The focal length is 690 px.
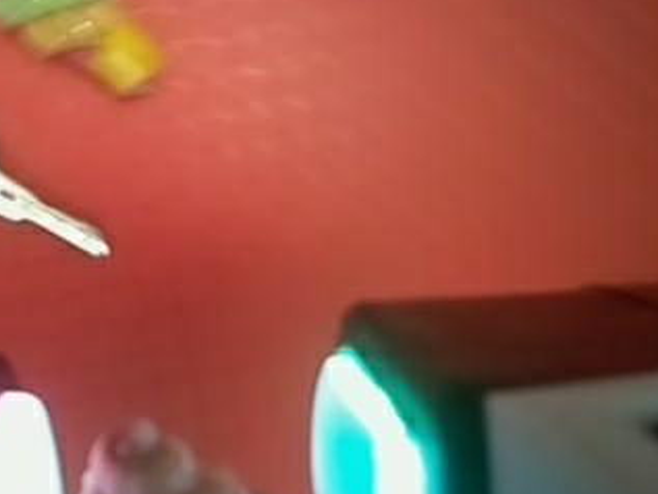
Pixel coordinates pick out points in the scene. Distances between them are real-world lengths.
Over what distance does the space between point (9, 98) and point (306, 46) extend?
67mm

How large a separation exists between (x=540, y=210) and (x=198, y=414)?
92 millimetres

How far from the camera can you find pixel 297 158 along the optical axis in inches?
6.09

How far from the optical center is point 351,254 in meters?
0.161

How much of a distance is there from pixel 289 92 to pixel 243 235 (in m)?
0.034

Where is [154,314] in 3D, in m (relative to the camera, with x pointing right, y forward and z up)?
(-0.038, 0.153, -0.016)

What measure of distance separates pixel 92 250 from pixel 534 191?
10.2 cm

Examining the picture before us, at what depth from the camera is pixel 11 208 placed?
14.0 centimetres

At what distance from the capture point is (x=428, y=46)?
15.7cm

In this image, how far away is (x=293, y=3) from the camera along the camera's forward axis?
0.149m

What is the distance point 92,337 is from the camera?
0.150 meters

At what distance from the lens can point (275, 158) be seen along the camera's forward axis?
153mm

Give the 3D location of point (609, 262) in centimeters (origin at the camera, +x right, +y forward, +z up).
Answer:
(6.5, 17.5, -0.3)

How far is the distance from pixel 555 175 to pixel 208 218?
81 mm

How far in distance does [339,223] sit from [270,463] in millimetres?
58

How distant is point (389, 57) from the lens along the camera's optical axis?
15.6 cm

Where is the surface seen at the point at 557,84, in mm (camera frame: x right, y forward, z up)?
(53, 165, 37)

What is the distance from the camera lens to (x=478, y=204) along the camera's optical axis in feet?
0.544
